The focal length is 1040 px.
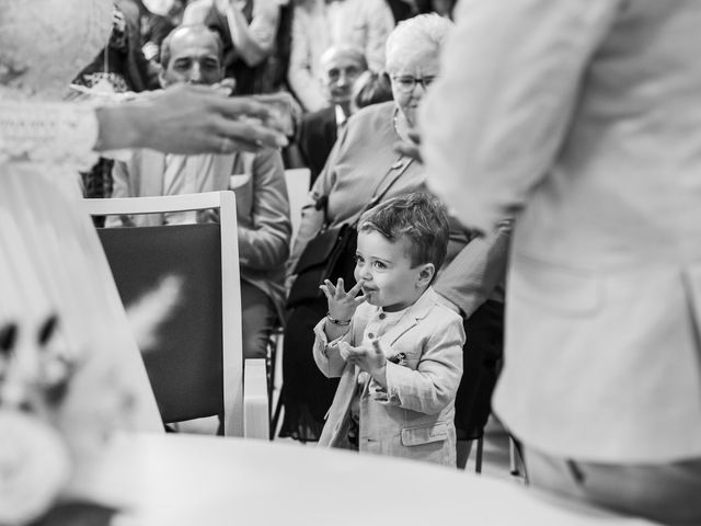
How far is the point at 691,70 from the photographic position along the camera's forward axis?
1.06 m

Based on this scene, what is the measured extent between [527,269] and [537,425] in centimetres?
17

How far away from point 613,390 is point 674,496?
0.15 meters

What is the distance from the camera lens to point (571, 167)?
1.14 meters

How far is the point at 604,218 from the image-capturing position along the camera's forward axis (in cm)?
109

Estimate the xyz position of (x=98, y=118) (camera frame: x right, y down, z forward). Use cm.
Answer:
(-35, -20, 143)

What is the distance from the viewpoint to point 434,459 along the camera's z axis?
86.5 inches

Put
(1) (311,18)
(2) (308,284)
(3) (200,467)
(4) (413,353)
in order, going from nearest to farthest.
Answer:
1. (3) (200,467)
2. (4) (413,353)
3. (2) (308,284)
4. (1) (311,18)

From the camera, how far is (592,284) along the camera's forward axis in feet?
3.57

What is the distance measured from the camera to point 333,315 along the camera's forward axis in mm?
2240

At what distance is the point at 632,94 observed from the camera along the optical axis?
1.08 meters

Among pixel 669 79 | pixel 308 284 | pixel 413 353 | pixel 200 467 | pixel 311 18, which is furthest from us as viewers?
pixel 311 18

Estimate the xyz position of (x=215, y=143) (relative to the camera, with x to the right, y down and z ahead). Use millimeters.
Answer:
(-182, -161, 1399)

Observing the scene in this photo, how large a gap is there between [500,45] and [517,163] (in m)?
0.13

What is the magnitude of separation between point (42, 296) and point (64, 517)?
56 cm

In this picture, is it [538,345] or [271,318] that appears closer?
[538,345]

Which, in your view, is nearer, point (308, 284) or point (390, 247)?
point (390, 247)

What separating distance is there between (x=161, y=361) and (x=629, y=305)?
146 centimetres

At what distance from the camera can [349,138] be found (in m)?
3.09

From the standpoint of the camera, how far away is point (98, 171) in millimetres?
3592

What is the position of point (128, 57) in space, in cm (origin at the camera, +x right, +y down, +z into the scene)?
(-92, -85, 432)

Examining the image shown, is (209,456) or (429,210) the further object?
(429,210)

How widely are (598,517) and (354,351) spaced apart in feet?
3.19
